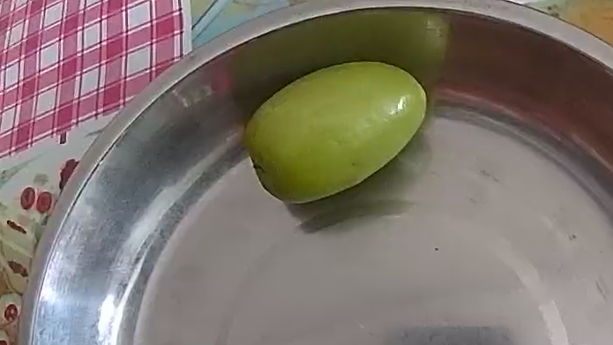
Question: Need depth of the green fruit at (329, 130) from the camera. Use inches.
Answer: 6.1 in

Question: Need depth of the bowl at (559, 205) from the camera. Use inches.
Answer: 6.7 in

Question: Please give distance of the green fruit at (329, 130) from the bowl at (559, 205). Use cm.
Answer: 7.7 cm

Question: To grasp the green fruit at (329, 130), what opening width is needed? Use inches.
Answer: 1.4 in

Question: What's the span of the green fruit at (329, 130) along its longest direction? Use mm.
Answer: 56 mm

